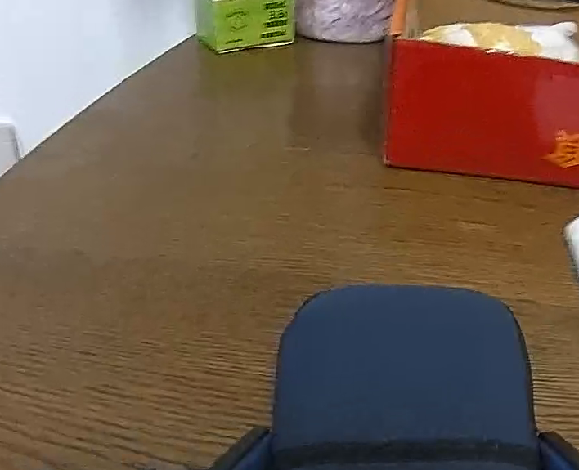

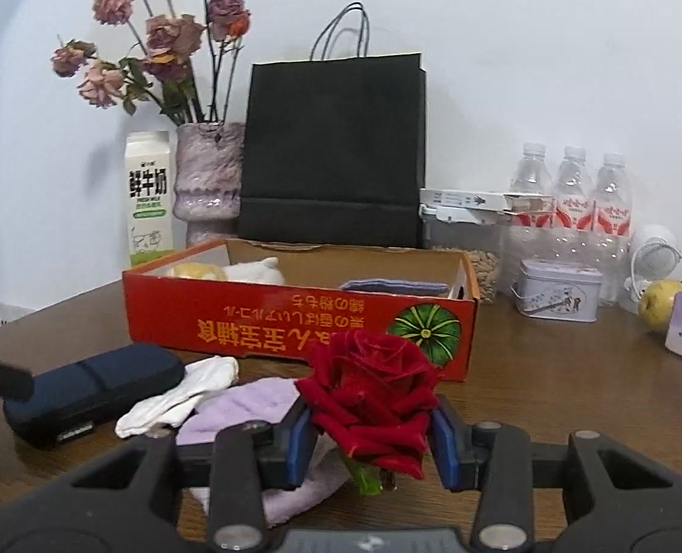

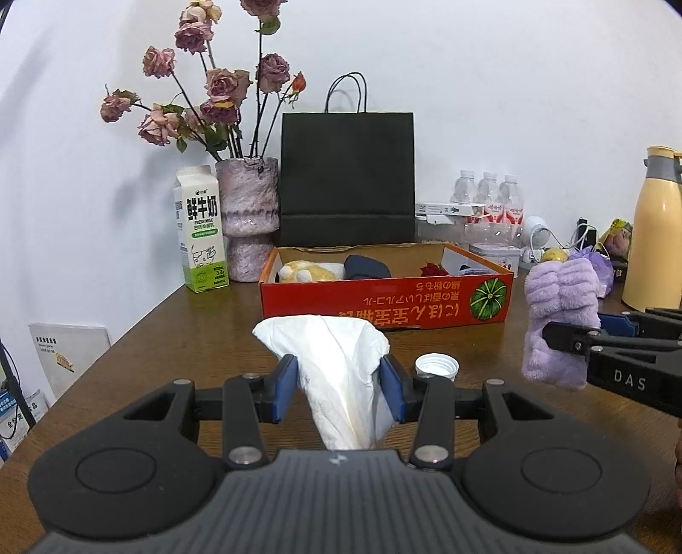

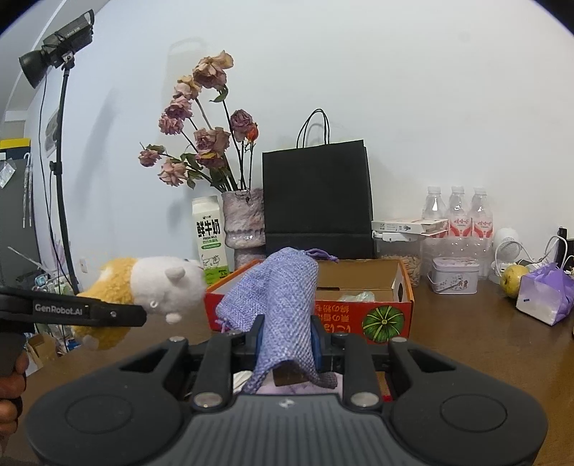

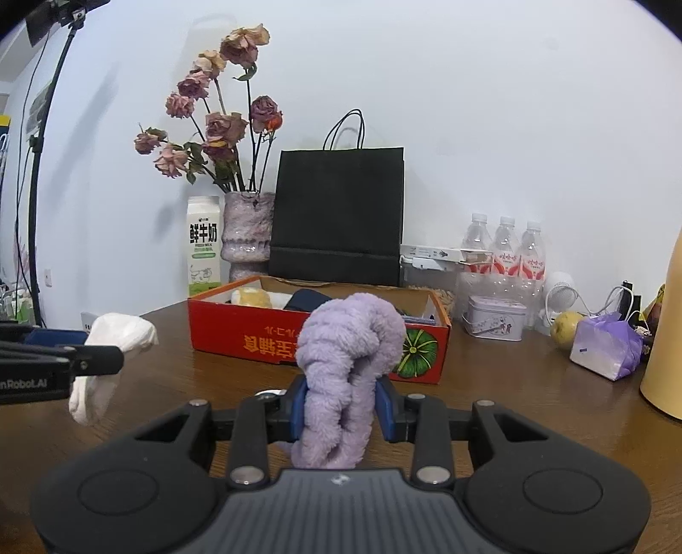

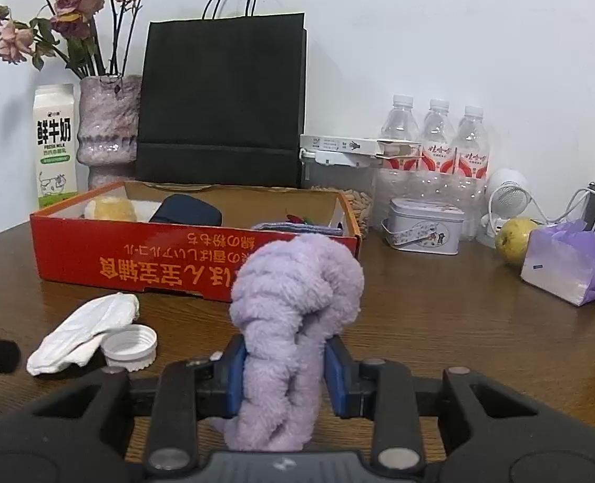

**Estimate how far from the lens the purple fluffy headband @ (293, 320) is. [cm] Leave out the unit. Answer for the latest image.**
12.4

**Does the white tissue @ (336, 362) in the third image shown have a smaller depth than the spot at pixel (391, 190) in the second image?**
Yep

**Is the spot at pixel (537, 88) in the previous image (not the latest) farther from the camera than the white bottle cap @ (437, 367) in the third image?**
Yep

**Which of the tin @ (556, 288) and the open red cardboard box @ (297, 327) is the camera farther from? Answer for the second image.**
tin

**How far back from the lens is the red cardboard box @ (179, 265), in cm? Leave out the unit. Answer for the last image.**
34.0

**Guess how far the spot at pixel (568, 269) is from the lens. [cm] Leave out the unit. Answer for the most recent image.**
38.9

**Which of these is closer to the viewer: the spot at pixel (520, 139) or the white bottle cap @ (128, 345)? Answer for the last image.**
white bottle cap @ (128, 345)

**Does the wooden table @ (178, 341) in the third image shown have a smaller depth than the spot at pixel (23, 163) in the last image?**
Yep

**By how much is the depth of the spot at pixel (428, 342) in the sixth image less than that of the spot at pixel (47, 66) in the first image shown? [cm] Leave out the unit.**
47.1

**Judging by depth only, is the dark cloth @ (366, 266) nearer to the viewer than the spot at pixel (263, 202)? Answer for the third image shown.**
Yep

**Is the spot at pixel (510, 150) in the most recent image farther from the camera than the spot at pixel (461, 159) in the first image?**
Yep

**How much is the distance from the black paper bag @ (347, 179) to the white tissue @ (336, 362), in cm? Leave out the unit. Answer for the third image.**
49.3

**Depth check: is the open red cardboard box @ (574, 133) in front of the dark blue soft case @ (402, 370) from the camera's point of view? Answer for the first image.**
Nope

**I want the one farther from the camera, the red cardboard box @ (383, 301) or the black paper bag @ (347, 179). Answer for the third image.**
black paper bag

